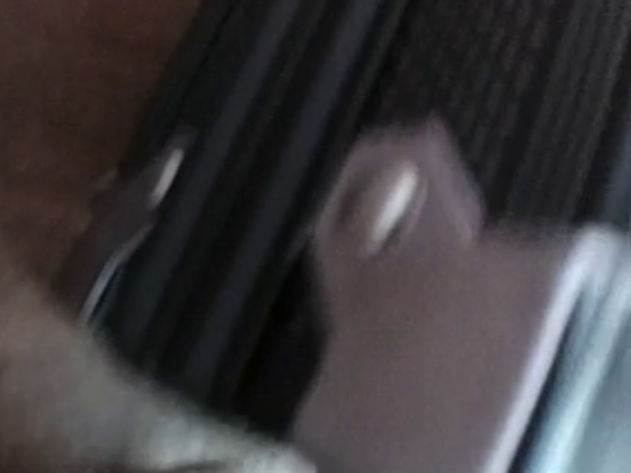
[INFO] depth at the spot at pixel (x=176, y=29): 8.7 cm.
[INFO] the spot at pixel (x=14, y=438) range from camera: 7.9 cm.
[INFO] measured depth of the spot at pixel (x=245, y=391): 4.9 cm.
